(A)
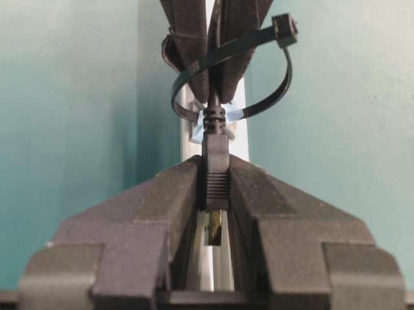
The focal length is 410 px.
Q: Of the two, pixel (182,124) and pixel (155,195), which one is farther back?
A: pixel (182,124)
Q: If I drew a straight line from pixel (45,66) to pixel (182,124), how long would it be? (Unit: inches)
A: 3.2 inches
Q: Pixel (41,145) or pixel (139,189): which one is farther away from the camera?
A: pixel (41,145)
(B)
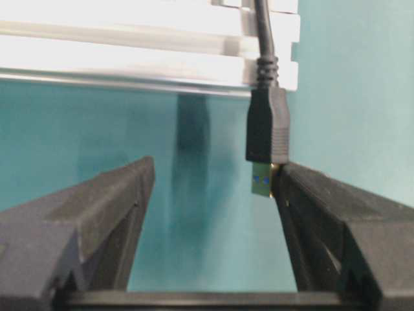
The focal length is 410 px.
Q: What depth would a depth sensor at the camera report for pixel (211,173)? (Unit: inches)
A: 7.0 inches
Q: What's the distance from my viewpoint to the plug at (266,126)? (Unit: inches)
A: 5.9 inches
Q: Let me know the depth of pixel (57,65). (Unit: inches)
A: 5.8 inches
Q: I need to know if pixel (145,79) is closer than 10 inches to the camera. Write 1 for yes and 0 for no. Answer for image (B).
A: 1
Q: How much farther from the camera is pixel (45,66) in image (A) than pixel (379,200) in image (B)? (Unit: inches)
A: 4.8 inches
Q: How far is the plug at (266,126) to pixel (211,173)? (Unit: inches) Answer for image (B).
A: 1.5 inches
